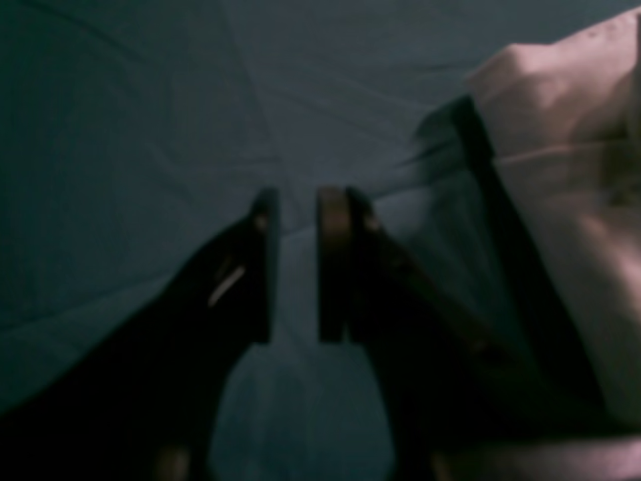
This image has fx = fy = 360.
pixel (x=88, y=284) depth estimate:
6.6 inches
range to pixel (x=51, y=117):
7.0 inches
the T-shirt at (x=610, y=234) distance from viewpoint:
6.0 inches
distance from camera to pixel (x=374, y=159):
7.6 inches
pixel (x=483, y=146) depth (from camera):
8.0 inches
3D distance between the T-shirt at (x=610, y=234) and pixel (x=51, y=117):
10.3 inches
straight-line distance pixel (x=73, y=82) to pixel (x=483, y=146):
8.6 inches
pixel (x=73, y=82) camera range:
7.1 inches
